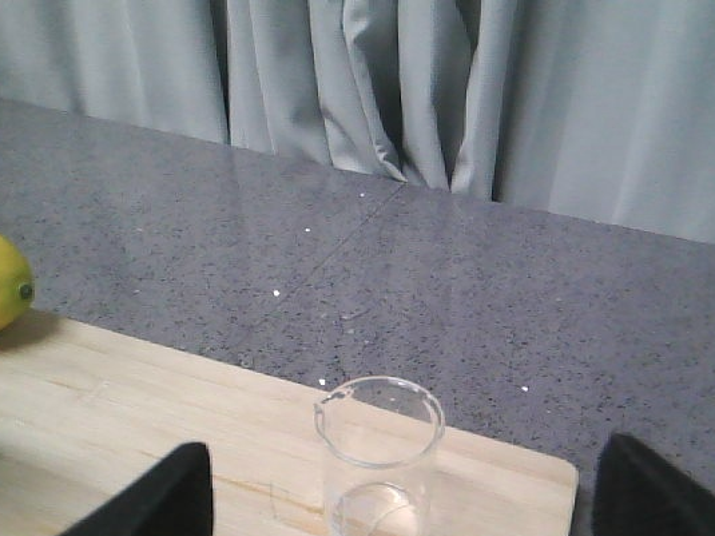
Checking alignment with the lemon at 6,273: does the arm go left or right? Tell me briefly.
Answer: The lemon at 6,273 lies to the gripper's left.
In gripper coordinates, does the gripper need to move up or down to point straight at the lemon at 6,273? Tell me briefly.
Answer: It's down in the gripper's frame.
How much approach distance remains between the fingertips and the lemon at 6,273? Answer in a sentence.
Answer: The fingertips would draw even with the lemon at 6,273 after a forward move of 23.4 centimetres.
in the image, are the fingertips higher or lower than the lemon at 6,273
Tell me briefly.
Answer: The fingertips are lower in the image.
